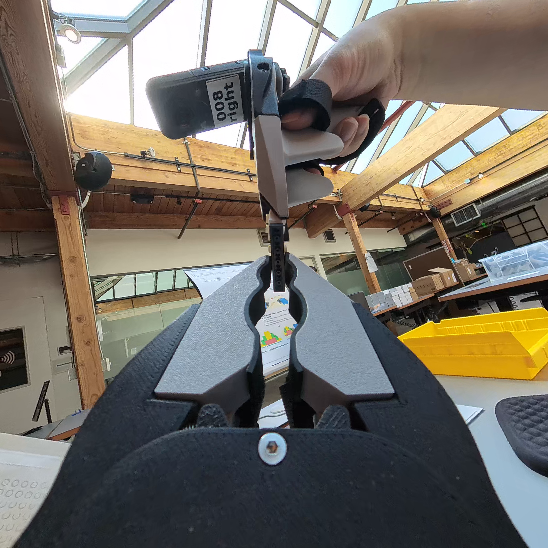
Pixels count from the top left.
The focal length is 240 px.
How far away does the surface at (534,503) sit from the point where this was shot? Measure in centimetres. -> about 23.7 centimetres
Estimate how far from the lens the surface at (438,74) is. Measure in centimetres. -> about 20.3 centimetres
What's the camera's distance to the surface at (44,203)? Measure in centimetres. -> about 344.2 centimetres
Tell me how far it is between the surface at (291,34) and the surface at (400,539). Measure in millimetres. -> about 5086 millimetres
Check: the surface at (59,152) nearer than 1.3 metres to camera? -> no
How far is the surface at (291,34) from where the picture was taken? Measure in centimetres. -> about 367.2 centimetres
